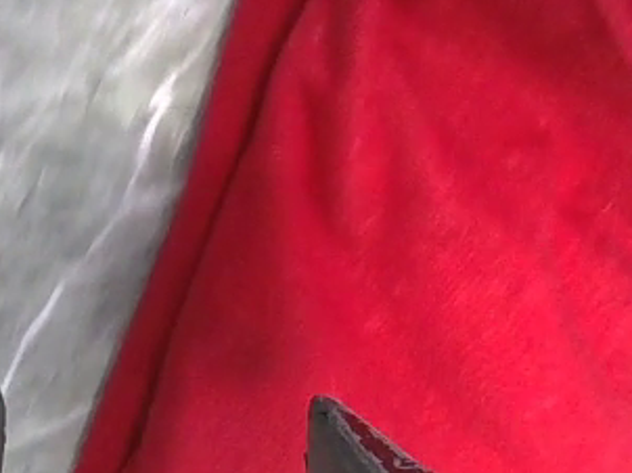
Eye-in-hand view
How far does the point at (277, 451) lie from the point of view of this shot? Depth: 7.7 inches.
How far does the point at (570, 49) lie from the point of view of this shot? Depth: 7.6 inches.
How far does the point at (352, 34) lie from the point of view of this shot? Depth: 6.7 inches.
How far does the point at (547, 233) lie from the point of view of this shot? Depth: 8.6 inches.
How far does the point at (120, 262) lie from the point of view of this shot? Depth: 6.9 inches.
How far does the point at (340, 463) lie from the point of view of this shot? Depth: 4.7 inches.
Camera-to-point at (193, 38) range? I'd say 6.6 inches.
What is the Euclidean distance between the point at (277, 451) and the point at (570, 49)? I'd say 4.4 inches.
